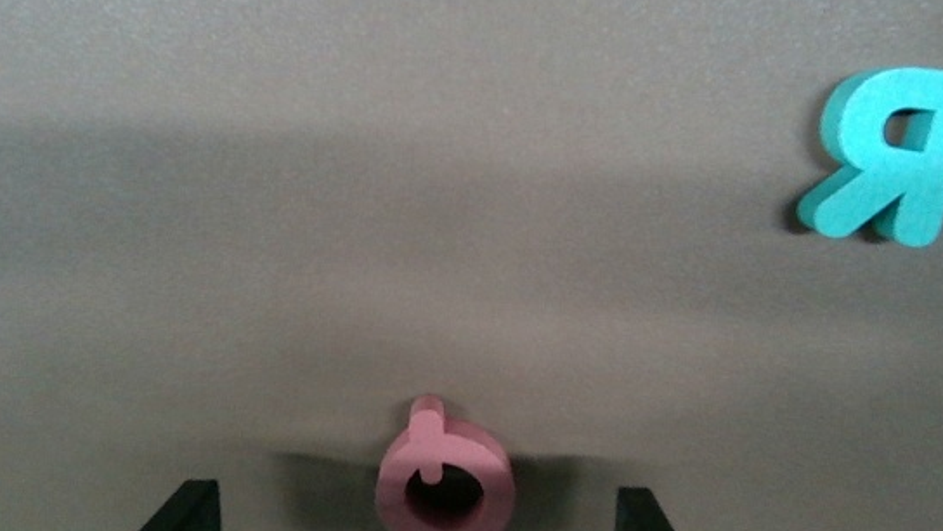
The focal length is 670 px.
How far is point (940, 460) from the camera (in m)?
0.15
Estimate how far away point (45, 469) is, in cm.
16.4
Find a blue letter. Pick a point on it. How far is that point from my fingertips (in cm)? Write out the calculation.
Where the fingertips would meet: at (419, 518), depth ≈ 16.4 cm
Blue letter: at (893, 186), depth ≈ 13.1 cm
Ahead = object depth - fingertip depth = 13.1 - 16.4 = -3.3 cm
Right of the fingertips ≈ 9.5 cm
Down from the fingertips ≈ -7.8 cm
Total distance = √(ahead² + right² + down²) = √((-3.3)² + 9.5² + (-7.8)²) = 12.7 cm
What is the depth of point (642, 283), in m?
0.14
